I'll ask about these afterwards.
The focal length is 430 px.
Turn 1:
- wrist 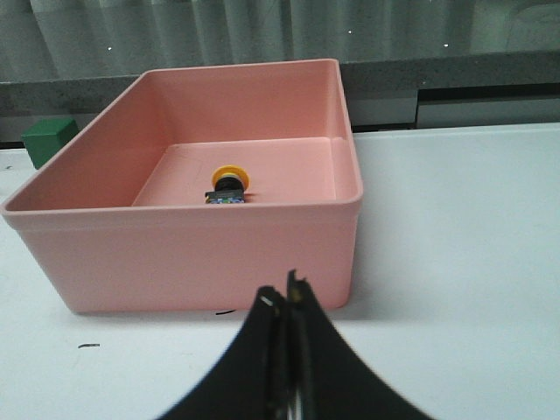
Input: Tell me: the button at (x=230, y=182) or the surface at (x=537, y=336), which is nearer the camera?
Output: the surface at (x=537, y=336)
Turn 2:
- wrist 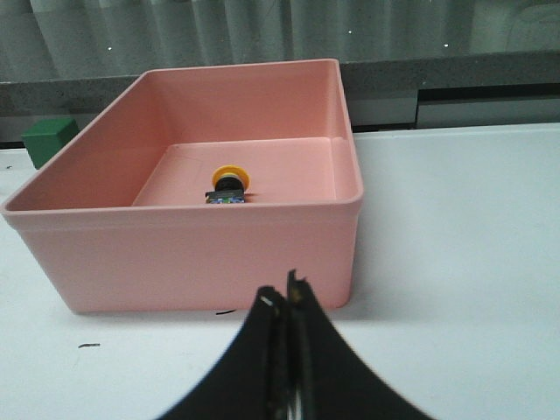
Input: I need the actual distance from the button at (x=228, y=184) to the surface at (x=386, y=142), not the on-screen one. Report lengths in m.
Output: 0.235 m
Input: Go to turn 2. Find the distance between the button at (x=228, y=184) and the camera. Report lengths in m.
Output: 0.423 m
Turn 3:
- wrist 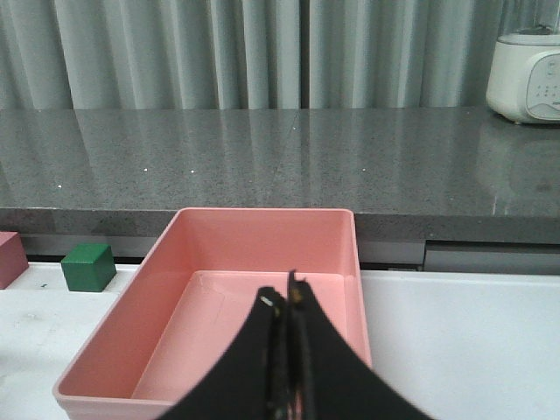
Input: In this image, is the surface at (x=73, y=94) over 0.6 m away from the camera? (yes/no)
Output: yes
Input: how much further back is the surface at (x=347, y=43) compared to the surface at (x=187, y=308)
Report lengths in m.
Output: 0.560 m
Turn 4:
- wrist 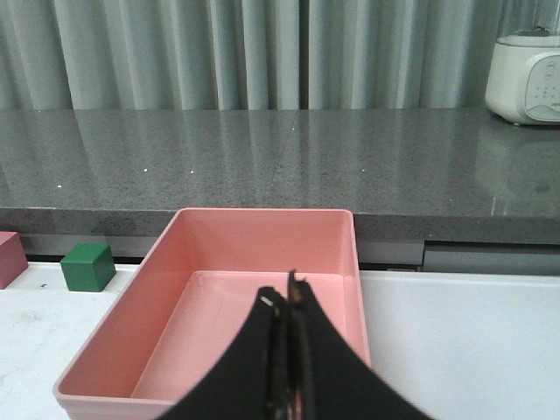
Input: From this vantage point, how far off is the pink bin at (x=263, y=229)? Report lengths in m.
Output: 0.595 m
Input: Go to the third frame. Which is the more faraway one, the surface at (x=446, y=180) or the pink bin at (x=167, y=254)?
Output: the surface at (x=446, y=180)
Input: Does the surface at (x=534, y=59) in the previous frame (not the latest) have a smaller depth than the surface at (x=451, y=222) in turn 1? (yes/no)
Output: no
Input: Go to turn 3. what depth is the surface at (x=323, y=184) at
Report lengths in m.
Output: 0.688 m
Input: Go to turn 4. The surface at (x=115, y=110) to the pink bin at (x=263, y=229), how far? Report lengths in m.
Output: 0.814 m
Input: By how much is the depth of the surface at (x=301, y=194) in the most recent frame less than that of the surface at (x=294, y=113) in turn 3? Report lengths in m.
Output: 0.464 m
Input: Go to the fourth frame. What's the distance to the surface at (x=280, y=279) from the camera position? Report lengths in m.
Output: 0.609 m
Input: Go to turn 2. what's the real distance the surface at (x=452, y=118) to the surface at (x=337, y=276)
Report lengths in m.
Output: 0.372 m
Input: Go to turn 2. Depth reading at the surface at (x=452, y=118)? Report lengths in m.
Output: 0.576 m
